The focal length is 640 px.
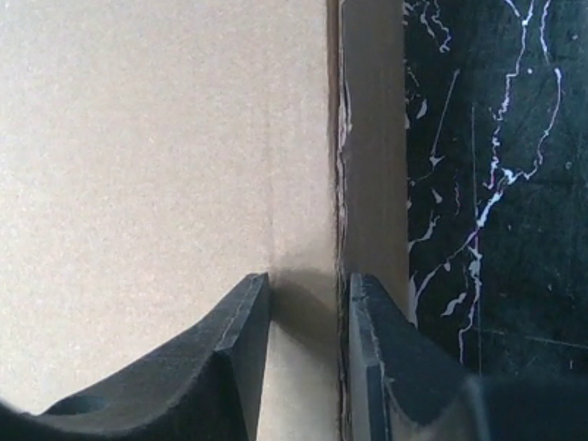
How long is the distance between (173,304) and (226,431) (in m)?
0.059

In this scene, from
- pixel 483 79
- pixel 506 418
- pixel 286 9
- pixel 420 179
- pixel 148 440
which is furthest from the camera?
pixel 420 179

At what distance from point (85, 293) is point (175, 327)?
0.096 feet

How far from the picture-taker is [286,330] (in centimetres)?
14.8

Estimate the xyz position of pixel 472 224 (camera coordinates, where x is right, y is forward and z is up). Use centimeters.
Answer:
(5.1, 17.6, -0.1)

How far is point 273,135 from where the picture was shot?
0.480 ft

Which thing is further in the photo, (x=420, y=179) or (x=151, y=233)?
(x=420, y=179)

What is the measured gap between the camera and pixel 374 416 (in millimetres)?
90

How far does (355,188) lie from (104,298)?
0.239 ft

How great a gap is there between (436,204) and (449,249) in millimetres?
14

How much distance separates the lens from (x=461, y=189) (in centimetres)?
17.9

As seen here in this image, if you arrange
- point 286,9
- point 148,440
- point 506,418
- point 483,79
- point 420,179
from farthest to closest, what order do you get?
point 420,179, point 483,79, point 286,9, point 148,440, point 506,418

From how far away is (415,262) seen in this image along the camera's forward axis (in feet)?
0.643

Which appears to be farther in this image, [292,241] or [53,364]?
[53,364]

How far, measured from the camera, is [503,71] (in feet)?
0.540

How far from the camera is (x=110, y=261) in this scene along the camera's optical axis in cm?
16.9

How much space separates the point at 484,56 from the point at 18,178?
13.3cm

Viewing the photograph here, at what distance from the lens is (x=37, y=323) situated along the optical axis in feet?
0.595

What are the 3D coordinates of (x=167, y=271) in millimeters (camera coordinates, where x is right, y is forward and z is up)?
(-31, 160, -13)

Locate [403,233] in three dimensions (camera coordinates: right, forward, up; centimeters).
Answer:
(3.4, 19.4, -0.4)

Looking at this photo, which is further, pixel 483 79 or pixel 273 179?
pixel 483 79

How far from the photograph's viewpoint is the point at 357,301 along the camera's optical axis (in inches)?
4.85

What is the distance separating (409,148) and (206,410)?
0.418 feet
